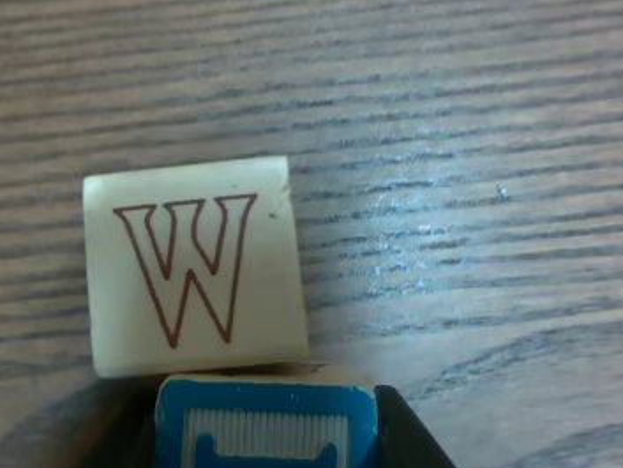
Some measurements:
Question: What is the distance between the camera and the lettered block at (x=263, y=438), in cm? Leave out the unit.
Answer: 7.6

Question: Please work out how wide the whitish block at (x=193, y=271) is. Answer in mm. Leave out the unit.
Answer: 30

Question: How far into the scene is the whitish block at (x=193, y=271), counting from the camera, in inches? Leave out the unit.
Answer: 3.2

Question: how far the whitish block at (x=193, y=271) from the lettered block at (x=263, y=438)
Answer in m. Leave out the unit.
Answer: 0.024

